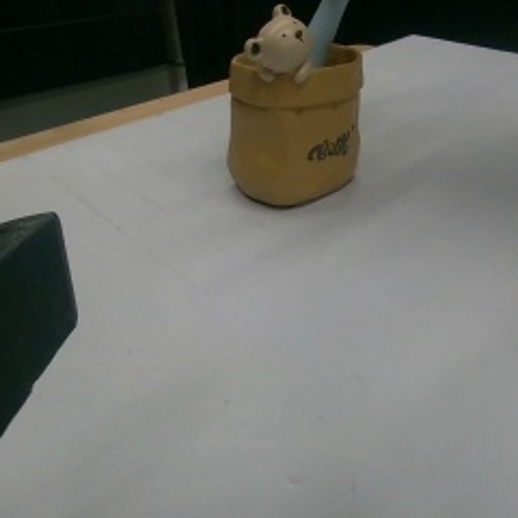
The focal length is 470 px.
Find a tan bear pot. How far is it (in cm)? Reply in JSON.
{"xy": [294, 128], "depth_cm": 25.2}
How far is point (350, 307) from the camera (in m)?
0.210
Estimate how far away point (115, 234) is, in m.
0.264
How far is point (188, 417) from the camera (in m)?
0.166
